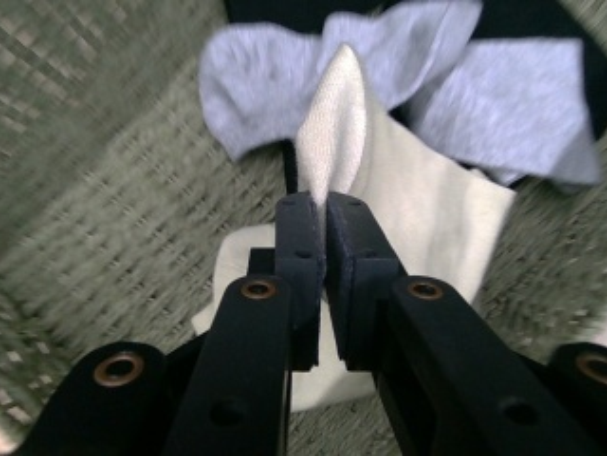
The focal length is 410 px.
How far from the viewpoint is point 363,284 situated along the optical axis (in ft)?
0.276

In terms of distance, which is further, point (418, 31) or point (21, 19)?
point (418, 31)

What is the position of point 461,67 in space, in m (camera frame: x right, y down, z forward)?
(0.076, -0.077, 0.200)

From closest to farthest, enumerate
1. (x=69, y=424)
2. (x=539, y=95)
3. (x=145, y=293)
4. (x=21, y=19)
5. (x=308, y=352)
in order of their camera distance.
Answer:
(x=69, y=424) < (x=308, y=352) < (x=21, y=19) < (x=539, y=95) < (x=145, y=293)

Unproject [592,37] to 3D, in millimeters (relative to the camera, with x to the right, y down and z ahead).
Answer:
(153, -101, 222)

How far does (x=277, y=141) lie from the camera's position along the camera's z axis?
0.735 feet

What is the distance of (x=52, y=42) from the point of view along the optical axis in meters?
0.193

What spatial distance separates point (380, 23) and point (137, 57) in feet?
0.440

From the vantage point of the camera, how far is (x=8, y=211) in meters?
0.221

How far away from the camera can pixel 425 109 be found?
0.662 feet

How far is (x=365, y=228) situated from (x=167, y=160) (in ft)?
0.530

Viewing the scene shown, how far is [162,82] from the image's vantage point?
0.739 feet

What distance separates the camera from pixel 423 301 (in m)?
0.074

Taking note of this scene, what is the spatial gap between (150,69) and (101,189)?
2.84 inches

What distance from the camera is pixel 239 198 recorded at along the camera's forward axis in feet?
0.735

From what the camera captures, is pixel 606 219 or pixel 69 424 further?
pixel 606 219

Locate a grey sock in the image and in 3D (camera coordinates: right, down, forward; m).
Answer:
(515, 109), at (0.099, -0.055, 0.194)

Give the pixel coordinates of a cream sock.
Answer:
[418, 215]

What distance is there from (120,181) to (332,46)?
0.442 ft
